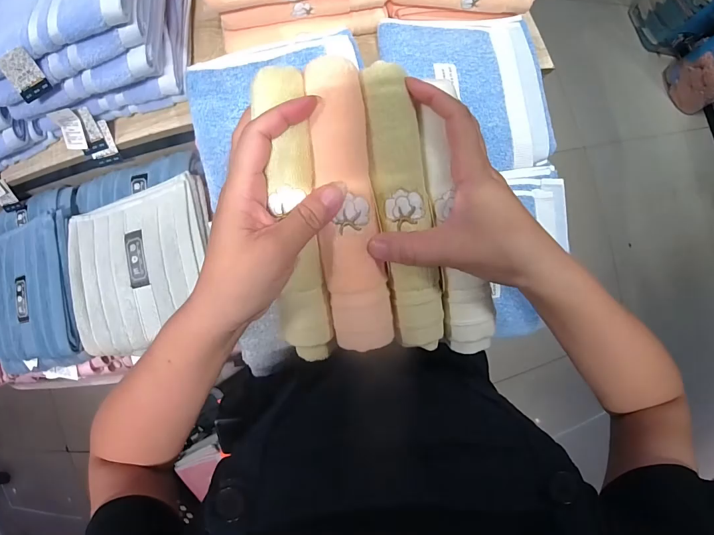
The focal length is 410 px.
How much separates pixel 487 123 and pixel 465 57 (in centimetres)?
7.8

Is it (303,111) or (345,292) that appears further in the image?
(345,292)

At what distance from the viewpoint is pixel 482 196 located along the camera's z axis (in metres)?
0.224

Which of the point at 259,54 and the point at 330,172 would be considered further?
the point at 259,54

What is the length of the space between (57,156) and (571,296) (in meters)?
0.534

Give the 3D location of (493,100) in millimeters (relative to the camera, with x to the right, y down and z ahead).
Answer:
(145, -175, 391)

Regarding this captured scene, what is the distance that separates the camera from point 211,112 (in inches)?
14.50

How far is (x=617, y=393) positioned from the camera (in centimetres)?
26.3

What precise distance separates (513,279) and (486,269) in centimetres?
1.8

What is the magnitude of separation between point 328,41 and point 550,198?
29.5 centimetres

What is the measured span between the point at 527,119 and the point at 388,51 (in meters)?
0.172

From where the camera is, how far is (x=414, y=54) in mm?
378

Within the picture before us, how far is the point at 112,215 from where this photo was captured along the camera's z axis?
0.410 meters

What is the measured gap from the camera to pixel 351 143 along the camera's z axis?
23.1 cm

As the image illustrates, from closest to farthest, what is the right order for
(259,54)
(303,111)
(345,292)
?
(303,111), (345,292), (259,54)

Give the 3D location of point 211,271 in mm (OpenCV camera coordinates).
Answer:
(-80, 3, 216)

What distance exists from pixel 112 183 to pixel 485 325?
46.0cm

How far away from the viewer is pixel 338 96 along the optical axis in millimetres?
225

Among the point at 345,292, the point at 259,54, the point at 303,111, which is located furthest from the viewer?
the point at 259,54

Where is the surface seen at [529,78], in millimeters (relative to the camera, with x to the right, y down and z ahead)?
(199, -212, 401)

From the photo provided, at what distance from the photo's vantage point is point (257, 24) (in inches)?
14.37

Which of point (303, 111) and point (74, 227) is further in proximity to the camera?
point (74, 227)

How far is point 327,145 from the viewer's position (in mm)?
232
